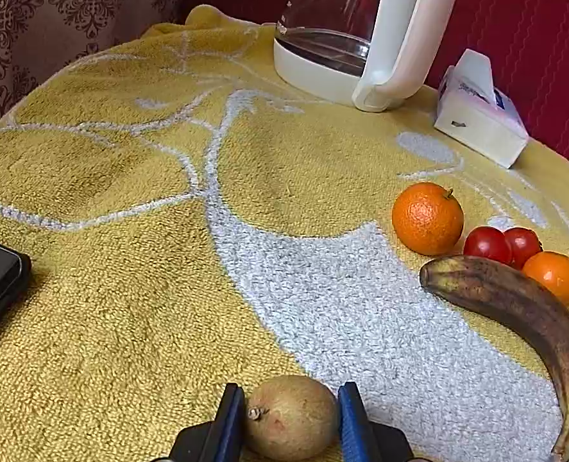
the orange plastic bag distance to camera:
Not in the image.
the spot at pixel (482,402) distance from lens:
14.1cm.
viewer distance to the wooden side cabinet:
Not in the image.
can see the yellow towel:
Yes.
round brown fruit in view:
Yes.
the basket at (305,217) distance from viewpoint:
Not in this picture.
